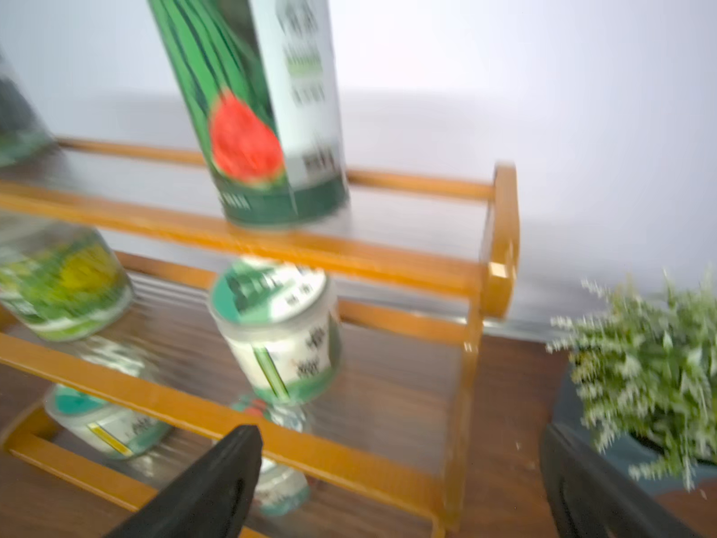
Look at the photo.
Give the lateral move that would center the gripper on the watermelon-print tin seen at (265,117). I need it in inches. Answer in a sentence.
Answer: To line the gripper up with the watermelon-print tin seen at (265,117), it needs to move 2.1 in to the left.
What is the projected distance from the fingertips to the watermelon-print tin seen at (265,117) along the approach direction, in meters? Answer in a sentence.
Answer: Ignoring sideways offset, the watermelon-print tin seen at (265,117) is ahead of the fingertips along the gripper's pointing direction by 0.081 m.
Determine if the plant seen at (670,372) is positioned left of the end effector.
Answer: no
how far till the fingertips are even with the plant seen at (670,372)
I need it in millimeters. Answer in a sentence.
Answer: The forward offset of the plant seen at (670,372) from the gripper's fingertips along the approach axis is 106 mm.
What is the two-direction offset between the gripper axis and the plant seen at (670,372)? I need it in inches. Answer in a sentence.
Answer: The alignment correction needed for the plant seen at (670,372) in the gripper's own frame is 8.1 in to the right and 2.9 in down.
